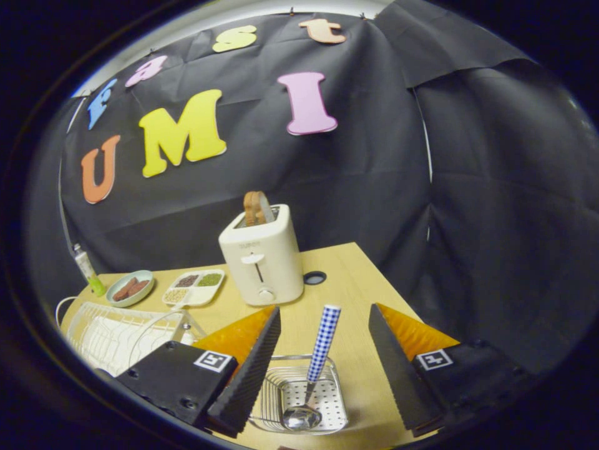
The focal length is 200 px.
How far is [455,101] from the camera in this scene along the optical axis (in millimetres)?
349

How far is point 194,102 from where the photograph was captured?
499 mm

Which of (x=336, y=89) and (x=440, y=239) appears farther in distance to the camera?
(x=440, y=239)

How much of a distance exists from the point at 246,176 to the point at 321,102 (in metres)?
0.370

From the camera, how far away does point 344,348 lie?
0.230 m

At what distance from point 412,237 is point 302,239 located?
0.423 metres

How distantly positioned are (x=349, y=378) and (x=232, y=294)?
334 mm

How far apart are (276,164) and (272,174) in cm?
4.0

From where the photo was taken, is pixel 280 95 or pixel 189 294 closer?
pixel 189 294

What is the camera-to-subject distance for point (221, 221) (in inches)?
24.73

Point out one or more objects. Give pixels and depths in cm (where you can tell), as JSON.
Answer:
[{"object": "wooden table", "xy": [351, 281], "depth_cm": 39.8}, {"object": "spoon", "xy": [322, 342]}, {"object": "small wire basket", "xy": [270, 395]}, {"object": "cream toaster", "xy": [262, 256], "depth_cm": 31.4}, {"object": "white wire dish rack", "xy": [108, 334]}]

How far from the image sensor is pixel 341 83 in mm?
515

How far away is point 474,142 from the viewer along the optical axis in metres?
0.357

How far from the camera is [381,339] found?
0.100 metres

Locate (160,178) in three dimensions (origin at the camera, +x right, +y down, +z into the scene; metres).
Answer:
(-0.499, -0.188, 0.563)

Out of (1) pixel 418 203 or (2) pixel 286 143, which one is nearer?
(2) pixel 286 143

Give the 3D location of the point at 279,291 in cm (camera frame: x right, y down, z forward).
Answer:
(-3.9, 13.6, 34.2)

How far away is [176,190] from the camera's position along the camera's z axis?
0.584 metres
